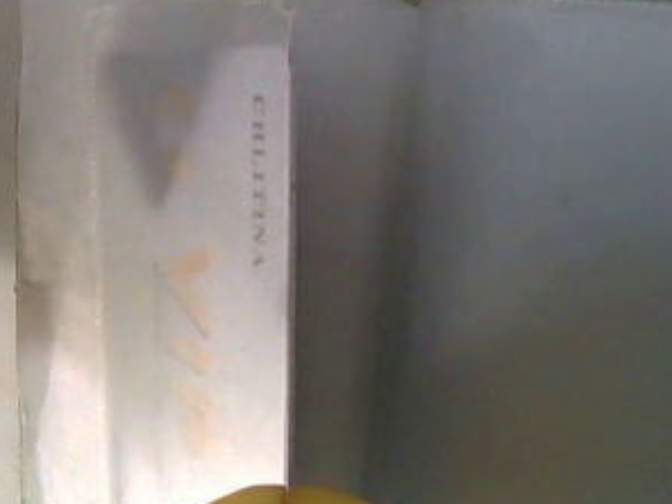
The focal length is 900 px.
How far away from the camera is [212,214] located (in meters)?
0.11

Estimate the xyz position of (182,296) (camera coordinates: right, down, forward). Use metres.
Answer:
(-0.021, 0.006, 0.119)

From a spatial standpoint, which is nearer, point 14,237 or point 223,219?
point 223,219

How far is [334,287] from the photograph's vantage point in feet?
0.37

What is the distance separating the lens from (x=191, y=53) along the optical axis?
0.364 ft

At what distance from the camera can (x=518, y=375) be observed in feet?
0.35

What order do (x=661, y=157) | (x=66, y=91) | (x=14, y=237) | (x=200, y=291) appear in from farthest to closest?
(x=14, y=237)
(x=66, y=91)
(x=200, y=291)
(x=661, y=157)

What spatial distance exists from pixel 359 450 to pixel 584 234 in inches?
1.67

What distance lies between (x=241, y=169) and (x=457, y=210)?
2.6cm

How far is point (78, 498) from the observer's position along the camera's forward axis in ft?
0.50

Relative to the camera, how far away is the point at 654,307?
9.6cm

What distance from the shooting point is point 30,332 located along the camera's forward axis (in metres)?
0.15

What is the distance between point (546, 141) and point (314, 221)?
2.9cm

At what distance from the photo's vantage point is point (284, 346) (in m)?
0.11

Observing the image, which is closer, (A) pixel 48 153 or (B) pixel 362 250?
(B) pixel 362 250

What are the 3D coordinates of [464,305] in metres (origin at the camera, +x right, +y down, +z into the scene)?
(0.015, 0.006, 0.109)

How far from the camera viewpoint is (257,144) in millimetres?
103

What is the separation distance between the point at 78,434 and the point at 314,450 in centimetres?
5.0

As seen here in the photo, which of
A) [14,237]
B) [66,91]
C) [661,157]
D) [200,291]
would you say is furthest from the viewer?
[14,237]

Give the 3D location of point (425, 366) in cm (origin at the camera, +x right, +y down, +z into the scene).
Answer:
(1.1, 1.4, 11.3)

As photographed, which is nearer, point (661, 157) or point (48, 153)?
point (661, 157)

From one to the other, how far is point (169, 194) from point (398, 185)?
0.03m

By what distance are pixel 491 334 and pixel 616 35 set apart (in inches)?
1.44
